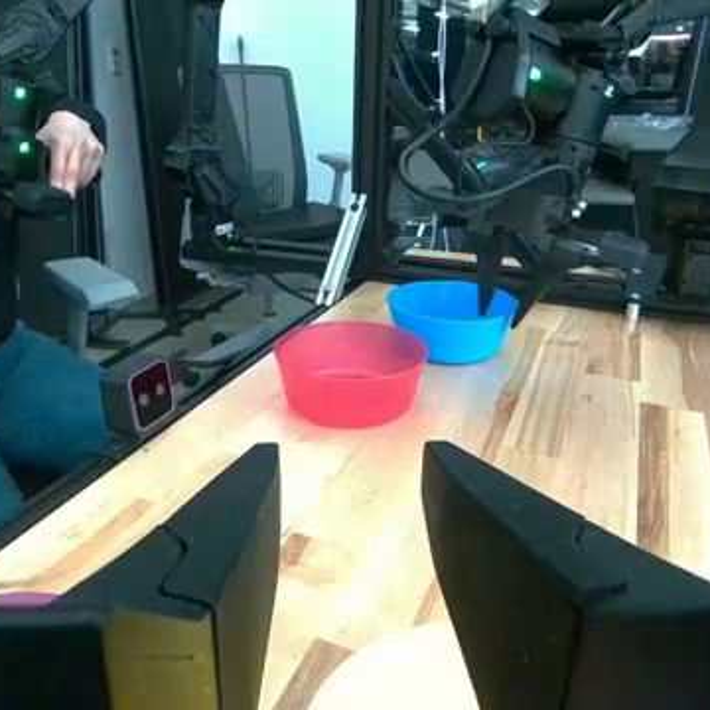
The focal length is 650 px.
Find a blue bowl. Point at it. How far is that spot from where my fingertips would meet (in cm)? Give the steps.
Where the fingertips would meet: pixel (360, 473), depth ~ 10.9 cm
Blue bowl: pixel (448, 326), depth ~ 55.6 cm
Ahead = object depth - fingertip depth = 55.6 - 10.9 = 44.7 cm
Right of the fingertips ~ 11.9 cm
Down from the fingertips ~ -5.0 cm
Distance = sqrt(ahead**2 + right**2 + down**2) = sqrt(44.7**2 + 11.9**2 + (-5.0)**2) = 46.5 cm
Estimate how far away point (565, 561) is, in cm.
6.6
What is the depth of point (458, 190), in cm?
49.3
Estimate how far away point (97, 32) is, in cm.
252.3
